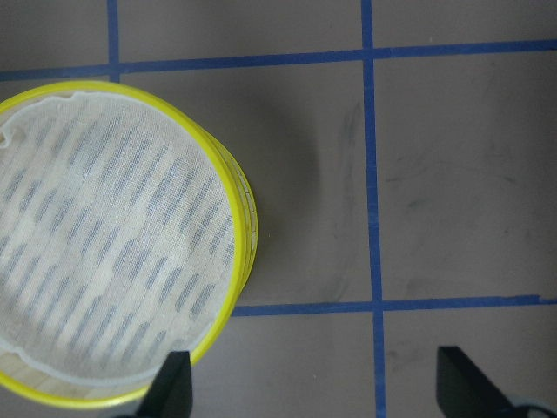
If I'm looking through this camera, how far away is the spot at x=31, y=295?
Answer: 11.9 inches.
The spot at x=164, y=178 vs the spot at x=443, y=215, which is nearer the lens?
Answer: The spot at x=164, y=178.
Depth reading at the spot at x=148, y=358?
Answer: 11.8 inches.
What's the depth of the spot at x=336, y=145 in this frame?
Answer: 15.0 inches.
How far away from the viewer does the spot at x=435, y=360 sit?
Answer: 15.2 inches.
